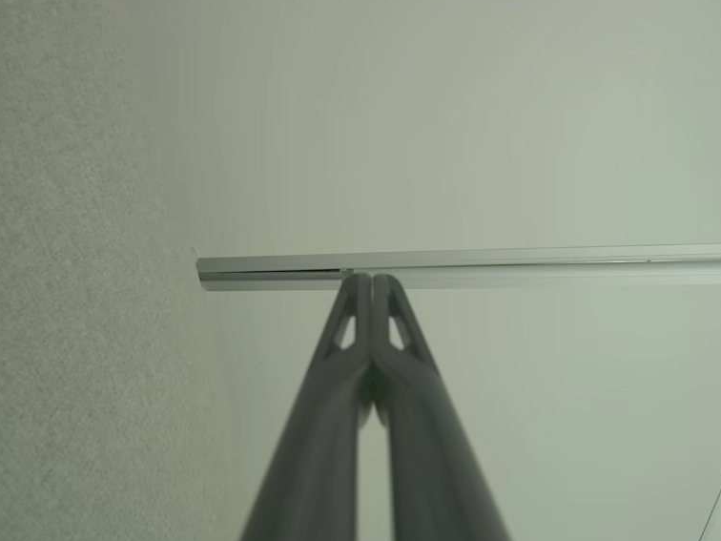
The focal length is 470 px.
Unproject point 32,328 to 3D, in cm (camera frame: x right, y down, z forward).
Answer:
(-14.7, 2.6, 21.5)

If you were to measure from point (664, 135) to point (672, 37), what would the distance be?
11.7 centimetres

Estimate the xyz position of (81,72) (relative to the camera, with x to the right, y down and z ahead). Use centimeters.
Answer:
(-15.4, -10.9, 26.0)

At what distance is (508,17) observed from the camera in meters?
0.537

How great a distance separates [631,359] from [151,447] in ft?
2.317

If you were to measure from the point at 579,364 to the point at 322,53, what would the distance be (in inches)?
23.63

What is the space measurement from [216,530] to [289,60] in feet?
1.721

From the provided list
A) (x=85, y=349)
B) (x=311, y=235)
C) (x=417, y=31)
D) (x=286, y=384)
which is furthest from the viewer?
(x=286, y=384)

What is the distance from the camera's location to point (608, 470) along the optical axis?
2.731ft

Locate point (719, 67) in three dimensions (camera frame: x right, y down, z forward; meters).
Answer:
(0.441, -0.250, 0.538)

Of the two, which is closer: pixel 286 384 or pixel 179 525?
pixel 179 525

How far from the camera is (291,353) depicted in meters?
0.781

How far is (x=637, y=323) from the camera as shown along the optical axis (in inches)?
27.74

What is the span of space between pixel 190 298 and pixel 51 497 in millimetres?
191

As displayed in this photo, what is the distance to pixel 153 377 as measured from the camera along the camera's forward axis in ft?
1.057

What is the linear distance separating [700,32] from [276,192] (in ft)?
1.899

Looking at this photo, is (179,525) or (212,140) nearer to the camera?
(179,525)

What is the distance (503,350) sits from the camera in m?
0.736

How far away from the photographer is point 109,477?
0.266 metres

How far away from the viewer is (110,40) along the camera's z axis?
0.291 metres

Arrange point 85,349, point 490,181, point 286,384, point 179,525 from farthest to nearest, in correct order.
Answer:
point 286,384 > point 490,181 > point 179,525 > point 85,349

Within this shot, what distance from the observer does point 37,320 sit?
0.219 metres

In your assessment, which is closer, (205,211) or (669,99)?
(669,99)
